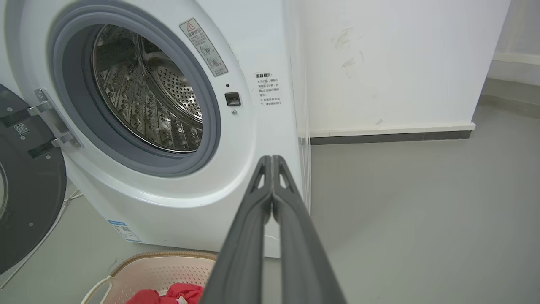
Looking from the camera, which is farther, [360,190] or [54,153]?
[360,190]

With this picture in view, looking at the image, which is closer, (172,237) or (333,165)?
(172,237)

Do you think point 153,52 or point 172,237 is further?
point 153,52

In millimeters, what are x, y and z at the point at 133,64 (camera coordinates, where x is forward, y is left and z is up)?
(682, 451, 282)

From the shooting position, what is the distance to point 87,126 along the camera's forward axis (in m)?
0.43

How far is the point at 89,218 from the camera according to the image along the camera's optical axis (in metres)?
0.86

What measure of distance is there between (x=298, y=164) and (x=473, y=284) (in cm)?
51.1

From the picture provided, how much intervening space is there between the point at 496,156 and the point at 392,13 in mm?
658

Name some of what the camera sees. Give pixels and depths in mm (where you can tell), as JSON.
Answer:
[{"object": "drum", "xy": [148, 88], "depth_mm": 753}, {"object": "thin cable", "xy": [65, 203]}]

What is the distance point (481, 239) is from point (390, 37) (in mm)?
675

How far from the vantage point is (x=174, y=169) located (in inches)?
17.83

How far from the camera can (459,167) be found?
0.73m

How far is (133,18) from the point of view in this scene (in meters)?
0.29

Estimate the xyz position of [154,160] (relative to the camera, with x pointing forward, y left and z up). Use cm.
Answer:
(49.5, 27.3, -2.7)

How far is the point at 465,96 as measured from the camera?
2.501 feet

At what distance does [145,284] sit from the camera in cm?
52.2

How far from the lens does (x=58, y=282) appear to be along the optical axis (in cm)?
63.2

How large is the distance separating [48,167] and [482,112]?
1635 mm
